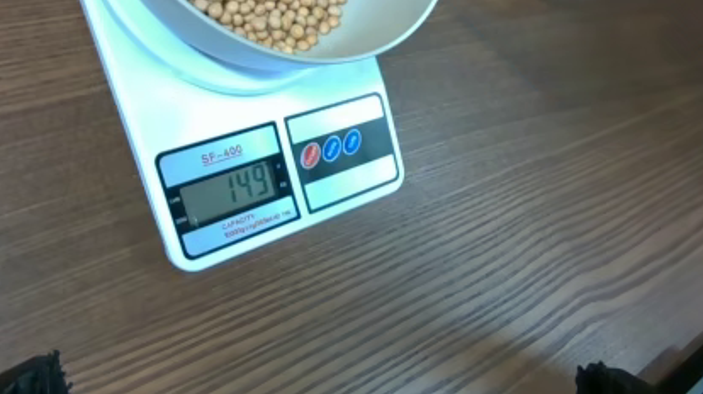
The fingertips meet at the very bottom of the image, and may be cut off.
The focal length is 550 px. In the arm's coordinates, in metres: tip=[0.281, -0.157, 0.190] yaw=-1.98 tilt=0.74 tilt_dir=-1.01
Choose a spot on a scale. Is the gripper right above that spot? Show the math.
Scale: pixel (264, 148)
Where the gripper would land: (143, 308)
Gap right in the picture ≈ 0.054 m
Gap up in the picture ≈ 0.084 m
Picture right, in the arm's axes = (cos(yaw), sin(yaw)) = (cos(-1.98), sin(-1.98)) = (-0.398, -0.917)
Picture up, in the arm's axes = (-sin(yaw), cos(yaw)) = (0.917, -0.398)
Move = gap right · picture right + gap up · picture up = 0.054 · (-0.398, -0.917) + 0.084 · (0.917, -0.398) = (0.056, -0.083) m
Target = tip + move = (0.281, -0.157) + (0.056, -0.083) = (0.337, -0.240) m
Length of the move = √(0.056² + (-0.083)²) = 0.100 m
Lined up (within 0.02 m)? 0.100 ≥ 0.02, so no
